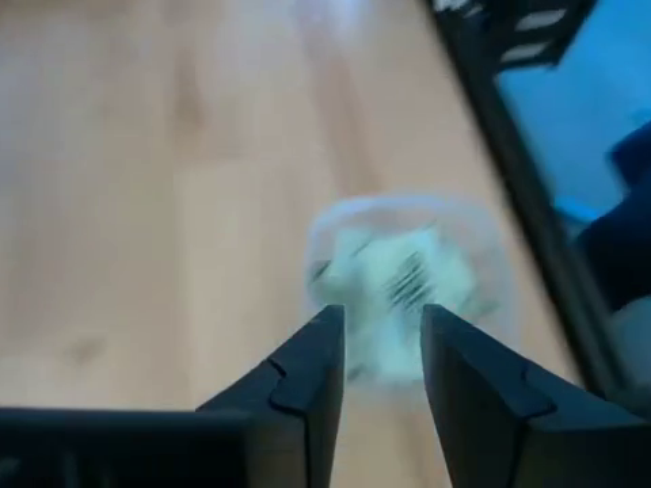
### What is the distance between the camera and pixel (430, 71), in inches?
12 inches

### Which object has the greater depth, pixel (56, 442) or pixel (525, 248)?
pixel (525, 248)

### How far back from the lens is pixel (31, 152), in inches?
10 inches

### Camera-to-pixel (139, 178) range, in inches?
10 inches

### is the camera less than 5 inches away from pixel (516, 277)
no

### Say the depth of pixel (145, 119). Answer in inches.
11 inches

